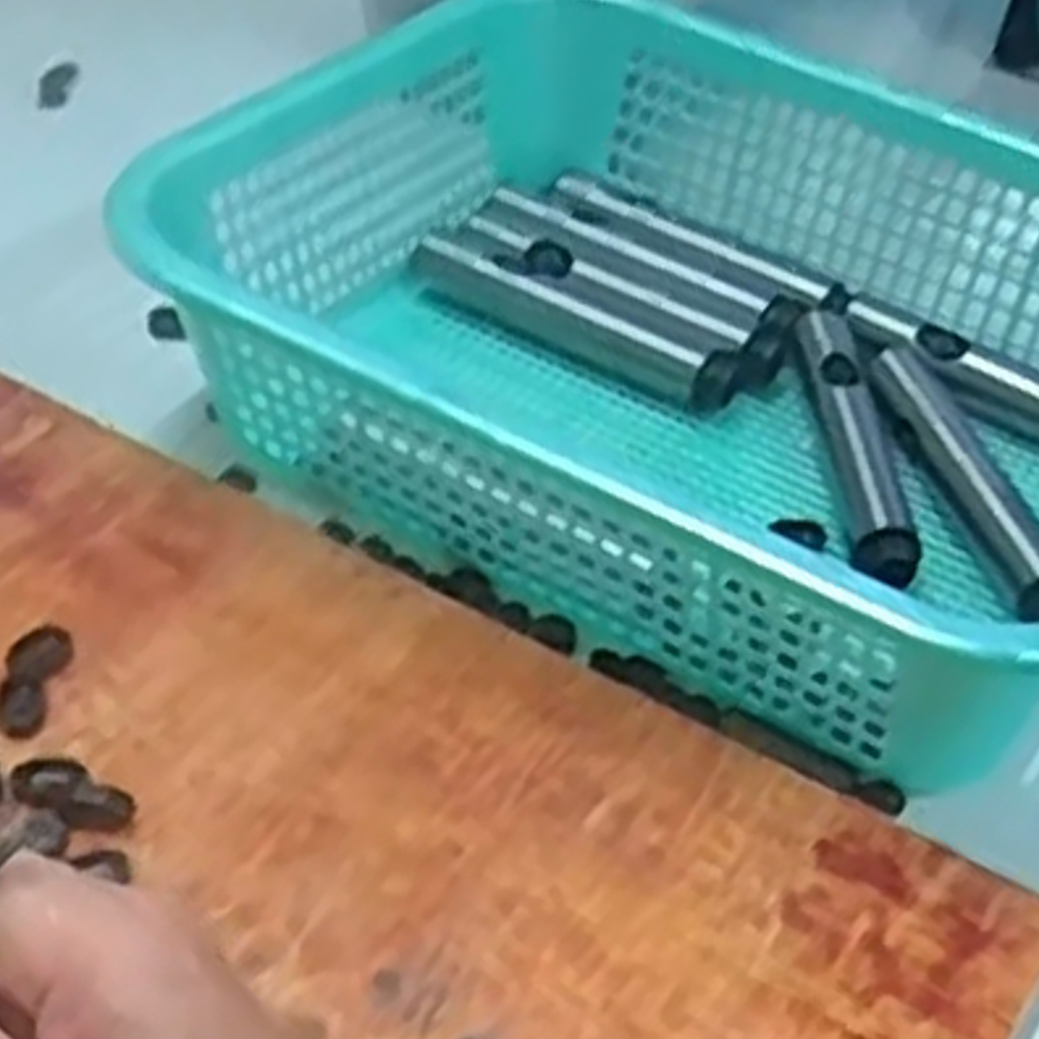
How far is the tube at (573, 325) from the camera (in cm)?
70.9
